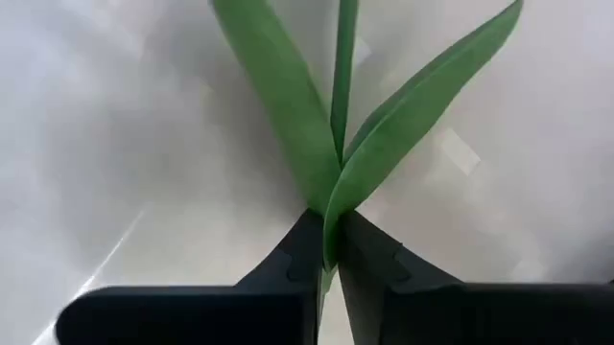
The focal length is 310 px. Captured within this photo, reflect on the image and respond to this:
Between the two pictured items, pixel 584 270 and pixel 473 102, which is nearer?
pixel 473 102

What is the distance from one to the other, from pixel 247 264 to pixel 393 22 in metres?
0.099

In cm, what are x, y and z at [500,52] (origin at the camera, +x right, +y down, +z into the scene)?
(6.2, -3.8, 10.0)

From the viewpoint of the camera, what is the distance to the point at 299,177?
10.7cm

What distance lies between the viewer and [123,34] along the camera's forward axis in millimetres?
91

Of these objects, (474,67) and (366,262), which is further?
(474,67)

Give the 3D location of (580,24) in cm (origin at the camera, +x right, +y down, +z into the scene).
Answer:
(8.7, -4.6, 9.8)

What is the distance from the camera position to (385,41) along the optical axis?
9.6 centimetres

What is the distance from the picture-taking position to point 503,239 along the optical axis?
125 mm

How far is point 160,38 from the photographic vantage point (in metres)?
0.092

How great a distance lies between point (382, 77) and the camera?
0.326 feet

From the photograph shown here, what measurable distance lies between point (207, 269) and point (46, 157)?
0.067 metres

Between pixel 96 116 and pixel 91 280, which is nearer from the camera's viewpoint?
pixel 96 116

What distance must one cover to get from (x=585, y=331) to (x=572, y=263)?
0.127 m

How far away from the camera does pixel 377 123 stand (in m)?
0.102

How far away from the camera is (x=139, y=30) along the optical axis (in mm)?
91

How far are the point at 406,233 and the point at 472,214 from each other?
26mm

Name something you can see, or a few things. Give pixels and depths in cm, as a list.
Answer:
- stem (330, 207): 10.2 cm
